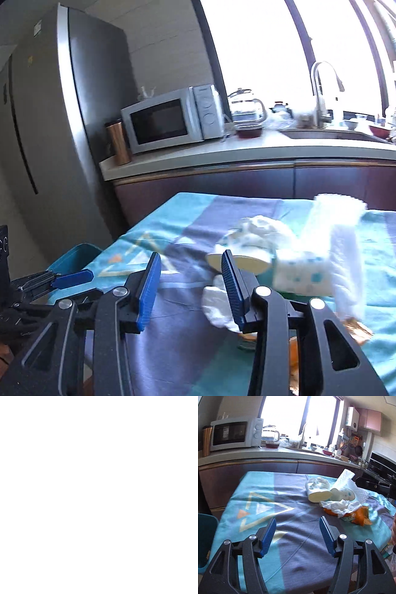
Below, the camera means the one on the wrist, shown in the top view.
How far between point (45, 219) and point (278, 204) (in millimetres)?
1195

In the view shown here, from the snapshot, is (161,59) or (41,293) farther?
(161,59)

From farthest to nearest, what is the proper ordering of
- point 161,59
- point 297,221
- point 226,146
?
1. point 161,59
2. point 226,146
3. point 297,221

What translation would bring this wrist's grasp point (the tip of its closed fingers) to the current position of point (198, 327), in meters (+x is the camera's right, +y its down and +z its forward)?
(0.006, 0.106, 0.055)

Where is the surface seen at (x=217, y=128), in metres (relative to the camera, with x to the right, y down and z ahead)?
(0.085, -0.303, 0.773)

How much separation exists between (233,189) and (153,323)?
53.0 centimetres

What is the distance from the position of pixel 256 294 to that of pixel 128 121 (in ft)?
3.052

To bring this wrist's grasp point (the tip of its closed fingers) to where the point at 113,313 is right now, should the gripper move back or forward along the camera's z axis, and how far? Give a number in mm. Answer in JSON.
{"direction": "back", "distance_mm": 70}

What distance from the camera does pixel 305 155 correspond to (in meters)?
0.545

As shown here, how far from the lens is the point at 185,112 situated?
0.715 m

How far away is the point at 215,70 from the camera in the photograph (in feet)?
3.290

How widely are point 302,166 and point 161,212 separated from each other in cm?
48.1

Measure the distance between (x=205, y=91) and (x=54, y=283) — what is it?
0.804 meters

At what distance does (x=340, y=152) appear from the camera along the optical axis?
50.3cm

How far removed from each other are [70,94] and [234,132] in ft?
2.571

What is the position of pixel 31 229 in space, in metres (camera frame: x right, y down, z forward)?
(-1.251, 0.210, 0.976)

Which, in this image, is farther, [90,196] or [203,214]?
[90,196]

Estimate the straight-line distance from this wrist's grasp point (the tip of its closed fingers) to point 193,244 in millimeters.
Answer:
202

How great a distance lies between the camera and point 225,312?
0.162 meters

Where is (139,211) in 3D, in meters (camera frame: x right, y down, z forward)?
(-0.253, 0.055, 0.785)

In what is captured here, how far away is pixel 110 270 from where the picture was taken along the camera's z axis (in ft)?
0.962

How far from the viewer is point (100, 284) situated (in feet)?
0.859

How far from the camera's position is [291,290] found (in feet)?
0.564

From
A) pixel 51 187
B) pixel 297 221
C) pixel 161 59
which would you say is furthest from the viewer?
pixel 161 59

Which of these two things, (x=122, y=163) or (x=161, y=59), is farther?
(x=161, y=59)

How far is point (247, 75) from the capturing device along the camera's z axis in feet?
3.372

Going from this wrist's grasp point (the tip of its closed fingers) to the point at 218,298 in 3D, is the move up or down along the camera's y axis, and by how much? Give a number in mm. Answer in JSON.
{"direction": "down", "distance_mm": 59}
